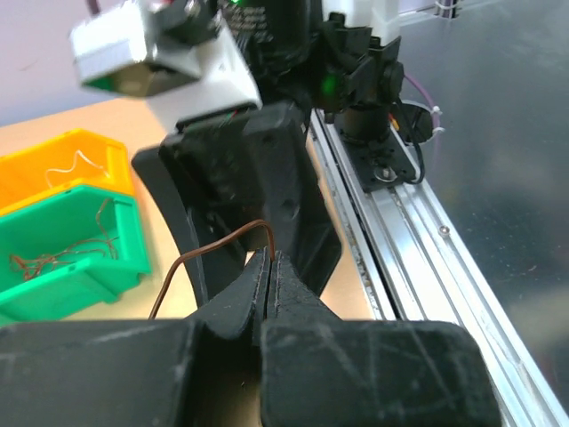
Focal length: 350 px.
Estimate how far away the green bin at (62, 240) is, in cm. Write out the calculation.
Physical size ≈ 13.4 cm
Edges: (53, 196), (78, 310)
Size in the image = √((78 - 53)² + (310 - 196)²) = 117 px
Depth = focal length × physical size / size in the image = 350 × 13.4 / 117 = 40.1 cm
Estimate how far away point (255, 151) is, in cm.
16.5
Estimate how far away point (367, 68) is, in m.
0.297
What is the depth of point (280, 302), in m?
0.088
